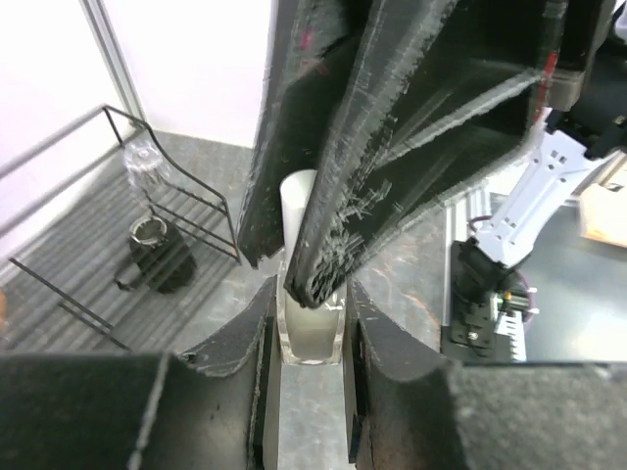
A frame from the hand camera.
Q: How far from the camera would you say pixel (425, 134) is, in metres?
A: Approximately 0.09 m.
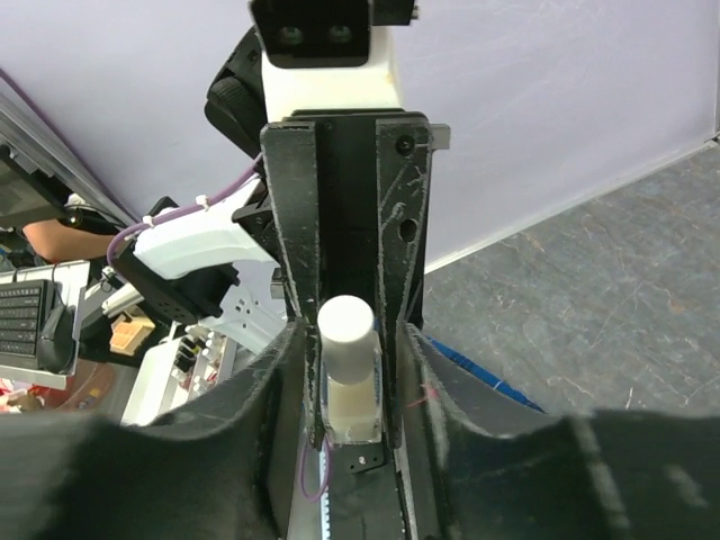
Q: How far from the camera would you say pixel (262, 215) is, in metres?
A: Approximately 0.33 m.
